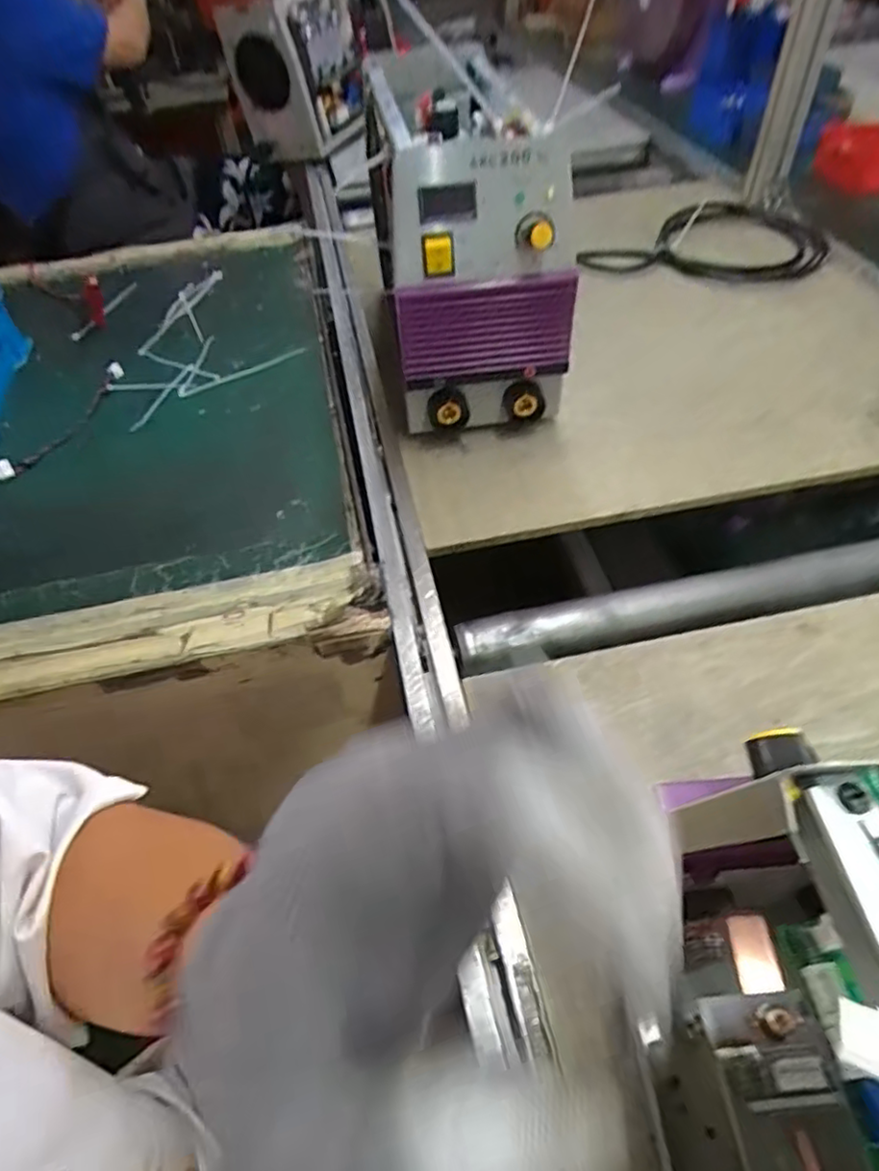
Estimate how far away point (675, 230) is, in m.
0.823
